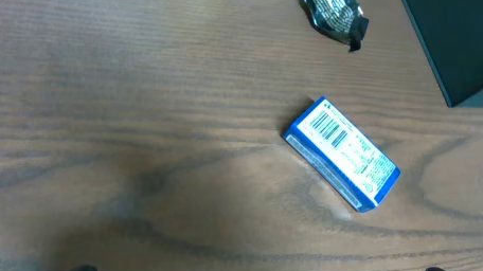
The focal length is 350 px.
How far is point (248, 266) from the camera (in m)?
0.201
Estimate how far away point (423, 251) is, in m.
0.244
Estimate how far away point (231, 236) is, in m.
0.205
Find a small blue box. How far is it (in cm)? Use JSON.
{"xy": [325, 138], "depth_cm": 22.5}
